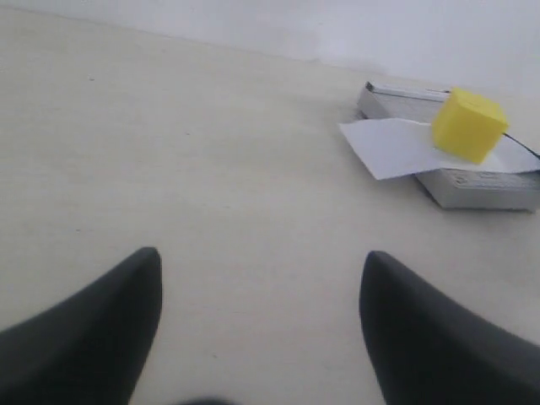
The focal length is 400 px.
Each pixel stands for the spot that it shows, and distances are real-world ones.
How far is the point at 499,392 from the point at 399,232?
1.250 feet

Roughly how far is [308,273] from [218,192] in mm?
114

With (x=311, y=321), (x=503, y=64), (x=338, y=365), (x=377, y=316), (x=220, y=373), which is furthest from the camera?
(x=503, y=64)

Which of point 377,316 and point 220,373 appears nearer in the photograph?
point 377,316

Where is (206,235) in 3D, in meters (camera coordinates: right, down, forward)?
(-0.049, 0.044, 0.344)

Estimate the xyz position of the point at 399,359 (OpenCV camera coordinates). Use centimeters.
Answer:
(3.1, 4.0, 9.4)

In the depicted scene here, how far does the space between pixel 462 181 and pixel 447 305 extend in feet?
1.380

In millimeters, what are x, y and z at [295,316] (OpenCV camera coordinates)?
(24, 101, 309)

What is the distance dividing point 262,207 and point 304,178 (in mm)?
77

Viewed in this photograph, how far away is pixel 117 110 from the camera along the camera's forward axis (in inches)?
17.38

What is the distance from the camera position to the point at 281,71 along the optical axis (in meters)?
0.648

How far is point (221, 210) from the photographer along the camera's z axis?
14.66 inches

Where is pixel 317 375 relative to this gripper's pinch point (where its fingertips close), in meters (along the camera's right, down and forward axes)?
(0.037, 0.102, 0.158)

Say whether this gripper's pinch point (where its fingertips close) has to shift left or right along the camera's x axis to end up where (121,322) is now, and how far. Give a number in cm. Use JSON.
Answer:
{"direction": "left", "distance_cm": 3.1}

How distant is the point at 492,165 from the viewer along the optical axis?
0.517m

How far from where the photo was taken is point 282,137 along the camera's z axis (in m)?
0.496

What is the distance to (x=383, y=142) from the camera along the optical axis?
50.2cm

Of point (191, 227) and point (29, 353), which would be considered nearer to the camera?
point (29, 353)

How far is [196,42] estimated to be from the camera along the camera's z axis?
63.7 centimetres

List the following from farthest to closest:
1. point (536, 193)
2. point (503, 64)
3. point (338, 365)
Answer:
1. point (503, 64)
2. point (536, 193)
3. point (338, 365)

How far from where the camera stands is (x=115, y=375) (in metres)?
0.086

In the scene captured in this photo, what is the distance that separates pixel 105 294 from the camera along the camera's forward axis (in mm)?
86

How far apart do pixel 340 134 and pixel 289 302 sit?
0.290m

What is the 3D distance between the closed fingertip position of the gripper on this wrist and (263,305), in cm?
19.8

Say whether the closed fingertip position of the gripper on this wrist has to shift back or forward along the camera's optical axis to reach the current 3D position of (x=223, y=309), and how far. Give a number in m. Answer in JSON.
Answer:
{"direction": "forward", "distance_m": 0.175}

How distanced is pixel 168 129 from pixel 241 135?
0.278ft
